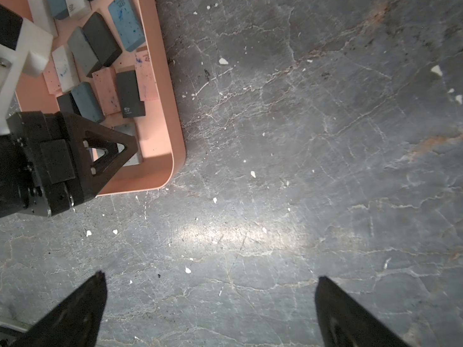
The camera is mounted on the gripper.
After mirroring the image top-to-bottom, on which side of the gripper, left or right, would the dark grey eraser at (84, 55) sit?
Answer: left
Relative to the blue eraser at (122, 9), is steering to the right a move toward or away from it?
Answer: away from
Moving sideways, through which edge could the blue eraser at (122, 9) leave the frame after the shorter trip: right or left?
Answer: left
